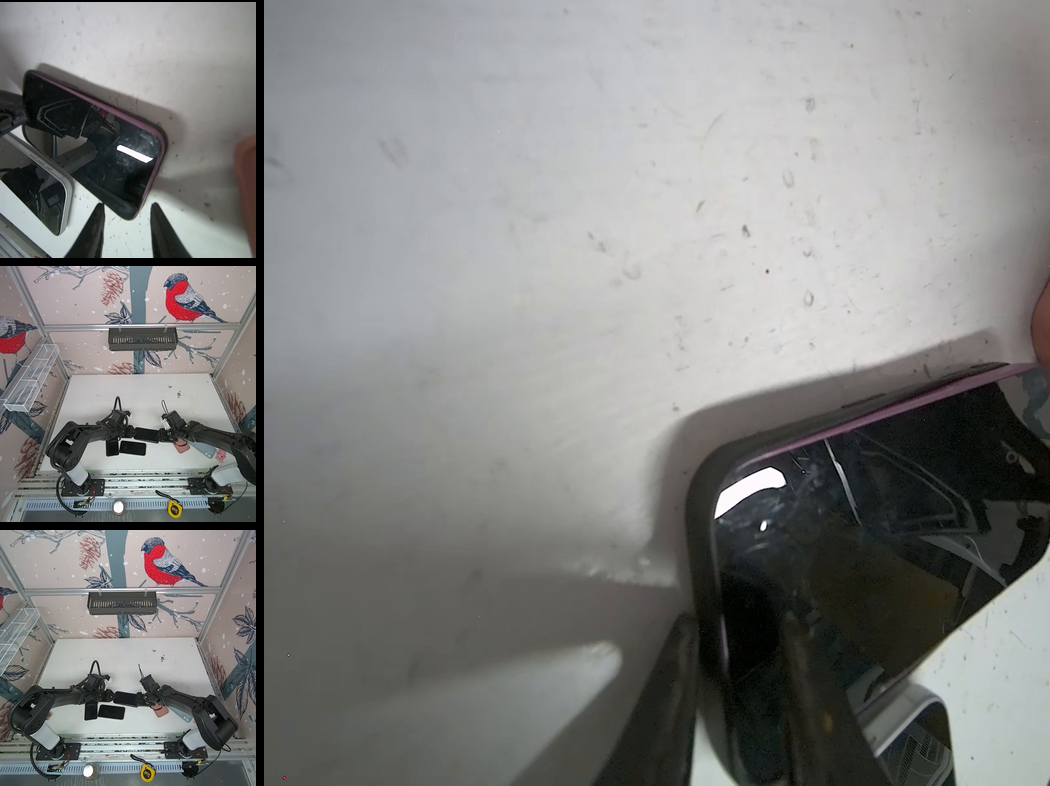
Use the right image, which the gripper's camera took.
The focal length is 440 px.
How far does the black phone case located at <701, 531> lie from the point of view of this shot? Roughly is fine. 9 cm
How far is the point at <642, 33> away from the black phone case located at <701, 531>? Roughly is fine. 9 cm
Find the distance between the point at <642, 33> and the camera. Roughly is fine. 9 cm
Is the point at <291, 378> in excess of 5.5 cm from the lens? yes
